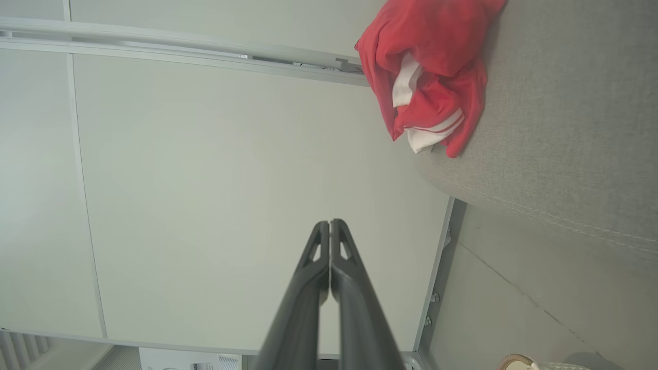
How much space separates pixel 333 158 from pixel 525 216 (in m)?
0.618

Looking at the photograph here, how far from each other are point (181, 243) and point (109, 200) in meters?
0.254

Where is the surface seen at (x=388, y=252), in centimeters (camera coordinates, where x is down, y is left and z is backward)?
(15.5, -20.5, -85.8)

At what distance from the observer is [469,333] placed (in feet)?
2.594

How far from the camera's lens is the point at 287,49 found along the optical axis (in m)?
0.738

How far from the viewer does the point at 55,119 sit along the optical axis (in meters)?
0.708

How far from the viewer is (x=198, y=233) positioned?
813mm

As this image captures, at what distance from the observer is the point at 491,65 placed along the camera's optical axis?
0.882 ft

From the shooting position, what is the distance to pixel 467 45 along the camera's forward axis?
264 mm

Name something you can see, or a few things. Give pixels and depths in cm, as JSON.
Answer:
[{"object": "seat", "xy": [565, 128], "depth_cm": 18.2}, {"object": "clothing", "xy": [432, 77], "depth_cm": 30.2}]

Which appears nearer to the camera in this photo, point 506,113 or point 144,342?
point 506,113

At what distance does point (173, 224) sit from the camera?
2.632 feet

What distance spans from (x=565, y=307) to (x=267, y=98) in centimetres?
90.1

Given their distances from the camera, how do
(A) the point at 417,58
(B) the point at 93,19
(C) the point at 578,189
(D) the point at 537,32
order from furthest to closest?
(B) the point at 93,19 > (A) the point at 417,58 > (D) the point at 537,32 > (C) the point at 578,189

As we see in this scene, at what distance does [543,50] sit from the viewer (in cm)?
20.3

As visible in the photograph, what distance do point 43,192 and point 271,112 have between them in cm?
74.4

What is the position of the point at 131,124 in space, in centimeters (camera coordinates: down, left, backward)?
(-24.6, 58.8, -74.2)

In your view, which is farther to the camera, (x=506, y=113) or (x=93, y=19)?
(x=93, y=19)
